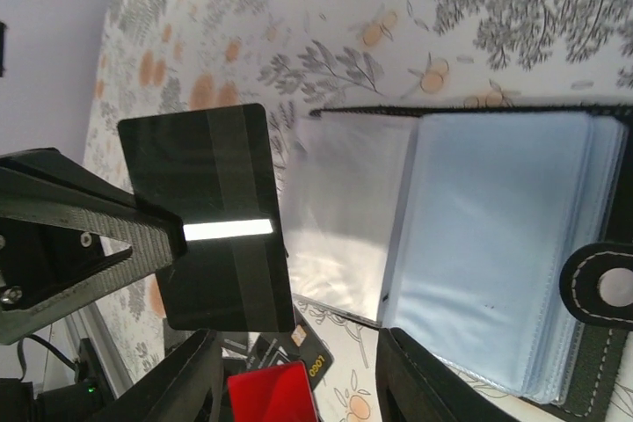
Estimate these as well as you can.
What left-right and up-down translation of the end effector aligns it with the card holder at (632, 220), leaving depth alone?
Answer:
9.9 cm to the right / 2.2 cm up.
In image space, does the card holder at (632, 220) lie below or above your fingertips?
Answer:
Above.
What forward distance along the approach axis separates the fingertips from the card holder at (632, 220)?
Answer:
3.2 cm.
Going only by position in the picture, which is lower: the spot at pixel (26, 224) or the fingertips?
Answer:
The fingertips.
